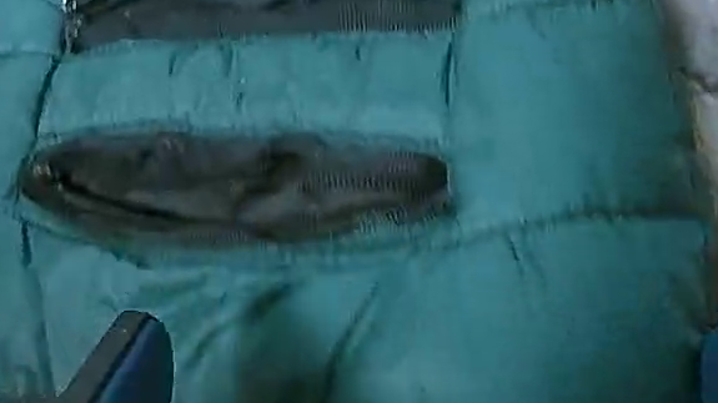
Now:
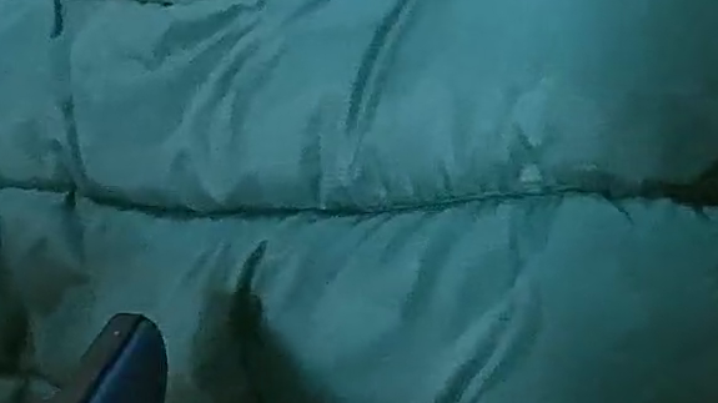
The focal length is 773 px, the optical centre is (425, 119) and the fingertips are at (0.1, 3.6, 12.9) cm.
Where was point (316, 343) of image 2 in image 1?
out of view
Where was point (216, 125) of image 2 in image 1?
[193, 385]
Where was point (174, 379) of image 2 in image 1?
out of view
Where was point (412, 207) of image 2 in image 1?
out of view
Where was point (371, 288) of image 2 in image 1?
out of view
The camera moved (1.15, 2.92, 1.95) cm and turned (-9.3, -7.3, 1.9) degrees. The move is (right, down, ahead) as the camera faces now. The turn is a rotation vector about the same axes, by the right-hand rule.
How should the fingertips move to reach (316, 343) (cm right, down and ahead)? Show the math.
In image 1: out of view, so can't triangulate
Estimated depth ≈ 11.6 cm
Right of the camera ≈ -1.7 cm
Down from the camera ≈ 3.5 cm
Offset = (right, down, depth) - fingertips = (-1.7, 3.5, 11.6) - (0.1, 3.6, 12.9) = (-1.8, -0.1, -1.3) cm
Between the fingers? yes
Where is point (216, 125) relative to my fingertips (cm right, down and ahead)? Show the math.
In image 1: (193, 385)
Lens distortion: too large to triangulate
Estimated depth ≈ 13.5 cm
Right of the camera = (x - centre x) * depth / focal length = (216 - 425) * 13.5 / 773 = -3.7 cm
Down from the camera = (y - centre y) * depth / focal length = (125 - 119) * 13.5 / 773 = 0.1 cm
Offset = (right, down, depth) - fingertips = (-3.7, 0.1, 13.5) - (0.1, 3.6, 12.9) = (-3.8, -3.5, 0.6) cm
Between the fingers? no
